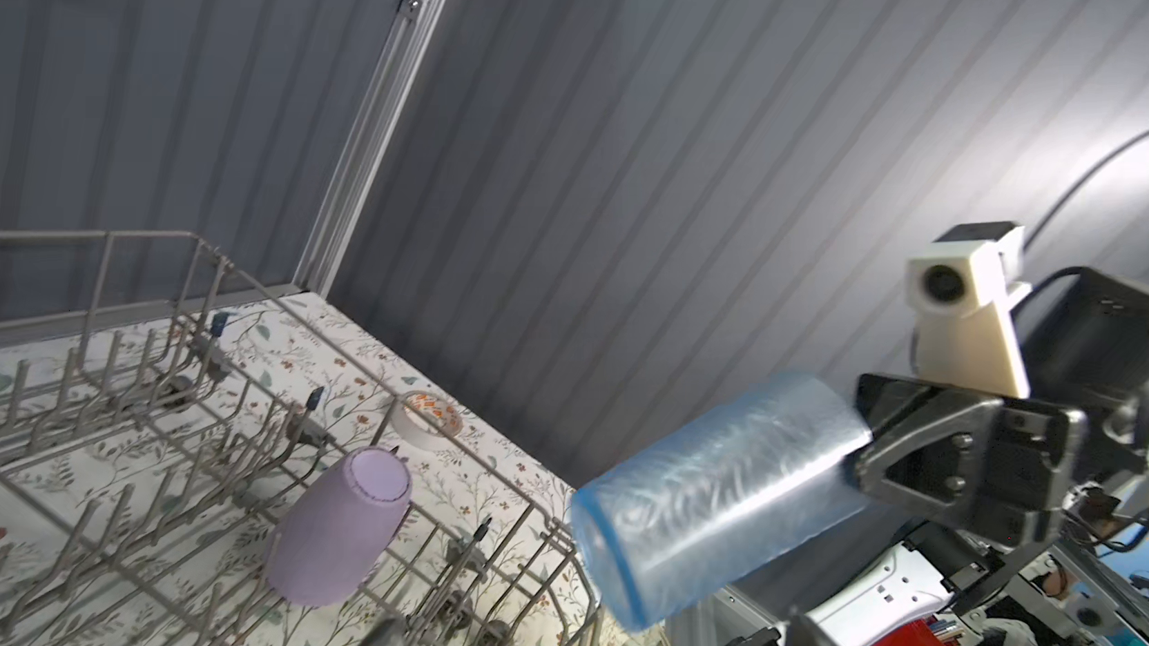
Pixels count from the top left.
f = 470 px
1. Of the two upright gridlines in a rule-of-thirds overlay, which one, left or right, is more distant from the dish rack @ (140, 554)?
right
2. Suppose the image is mirrored so that its top and bottom trade places. Is the dish rack @ (140, 554) then on the right or left side?
left
